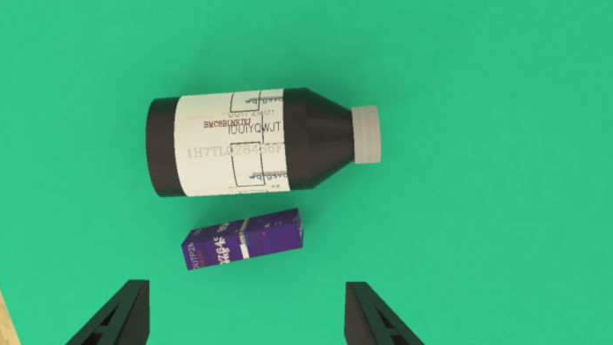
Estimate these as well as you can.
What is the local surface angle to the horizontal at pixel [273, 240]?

0°

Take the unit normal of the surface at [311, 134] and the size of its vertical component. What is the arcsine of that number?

57°

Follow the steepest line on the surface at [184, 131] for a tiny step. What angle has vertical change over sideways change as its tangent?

25°

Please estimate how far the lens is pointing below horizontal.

78°

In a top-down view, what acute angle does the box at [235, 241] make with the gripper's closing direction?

15°

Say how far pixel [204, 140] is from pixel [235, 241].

0.066 m

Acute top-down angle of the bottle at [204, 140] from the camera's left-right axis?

4°

